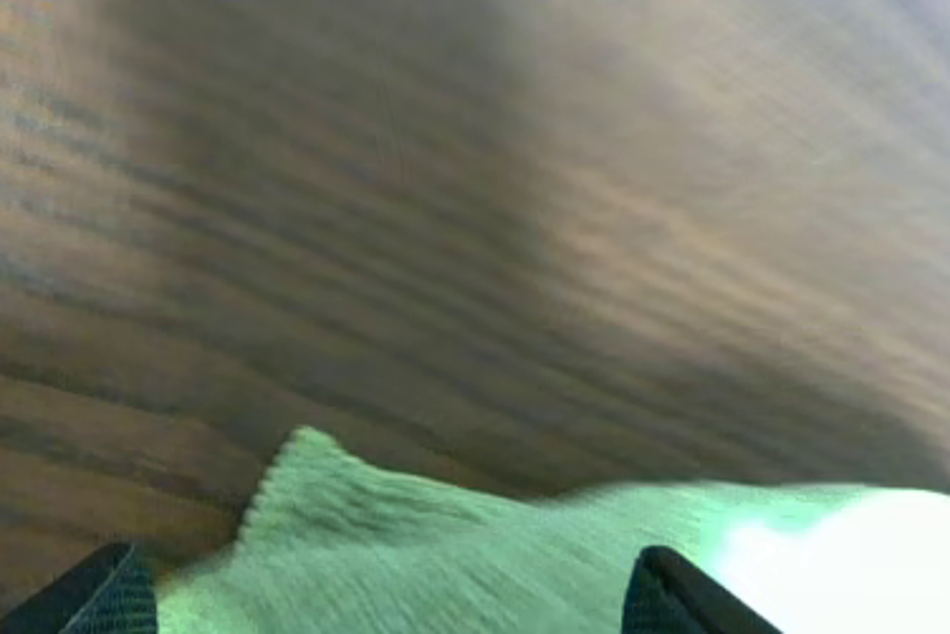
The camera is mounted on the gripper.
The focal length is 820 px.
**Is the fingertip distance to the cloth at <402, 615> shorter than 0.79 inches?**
no

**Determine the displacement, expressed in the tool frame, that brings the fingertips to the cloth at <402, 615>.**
right 0.2 inches / down 1.2 inches / forward 0.9 inches

